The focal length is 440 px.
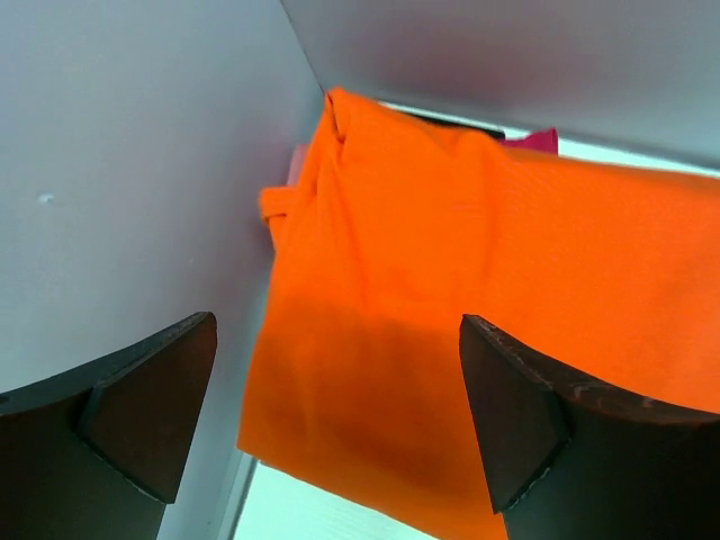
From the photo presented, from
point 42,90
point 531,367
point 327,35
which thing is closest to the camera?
point 531,367

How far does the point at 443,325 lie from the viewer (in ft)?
0.753

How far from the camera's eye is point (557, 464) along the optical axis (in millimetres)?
78

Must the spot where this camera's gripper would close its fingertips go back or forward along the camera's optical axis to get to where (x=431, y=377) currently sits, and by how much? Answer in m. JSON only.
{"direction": "forward", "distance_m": 0.075}

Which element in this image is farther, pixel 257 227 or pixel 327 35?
pixel 257 227

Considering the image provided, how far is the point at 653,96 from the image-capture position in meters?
0.263

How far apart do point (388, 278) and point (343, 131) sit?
0.092 meters

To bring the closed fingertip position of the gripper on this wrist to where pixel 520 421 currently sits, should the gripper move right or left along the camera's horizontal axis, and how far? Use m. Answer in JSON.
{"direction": "right", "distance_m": 0.042}

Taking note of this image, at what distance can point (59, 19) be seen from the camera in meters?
0.147

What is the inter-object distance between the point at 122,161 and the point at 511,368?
0.580ft

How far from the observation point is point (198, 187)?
248 millimetres

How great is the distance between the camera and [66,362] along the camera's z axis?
7.46 inches

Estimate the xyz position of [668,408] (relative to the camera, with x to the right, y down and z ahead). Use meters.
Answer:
(0.052, 0.022, 0.072)

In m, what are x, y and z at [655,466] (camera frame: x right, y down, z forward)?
(0.037, 0.023, 0.053)

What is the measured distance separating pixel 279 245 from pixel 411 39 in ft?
0.506

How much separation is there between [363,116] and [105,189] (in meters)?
0.144

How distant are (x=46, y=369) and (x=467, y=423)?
0.190m

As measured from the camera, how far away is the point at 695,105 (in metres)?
0.261

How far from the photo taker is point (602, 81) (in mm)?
263

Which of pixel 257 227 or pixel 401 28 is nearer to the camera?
pixel 401 28

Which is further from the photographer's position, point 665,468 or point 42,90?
point 42,90

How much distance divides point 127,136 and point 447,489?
0.219 m

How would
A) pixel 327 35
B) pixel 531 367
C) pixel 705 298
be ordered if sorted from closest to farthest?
1. pixel 531 367
2. pixel 705 298
3. pixel 327 35

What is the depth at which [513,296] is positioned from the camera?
0.226m

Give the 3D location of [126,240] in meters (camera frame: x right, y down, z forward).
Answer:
(-0.105, -0.016, 0.204)

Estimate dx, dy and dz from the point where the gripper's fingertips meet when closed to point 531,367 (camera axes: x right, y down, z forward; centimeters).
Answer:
(4.4, 0.3, -5.4)

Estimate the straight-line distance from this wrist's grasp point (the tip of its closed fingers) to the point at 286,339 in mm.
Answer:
99
